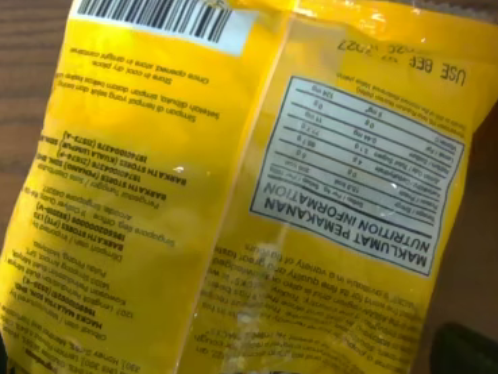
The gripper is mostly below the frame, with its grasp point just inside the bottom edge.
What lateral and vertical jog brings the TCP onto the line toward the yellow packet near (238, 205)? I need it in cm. Right by 0.5 centimetres, then up by 3.4 centimetres.
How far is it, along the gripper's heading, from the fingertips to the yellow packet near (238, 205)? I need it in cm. 0.5 centimetres.
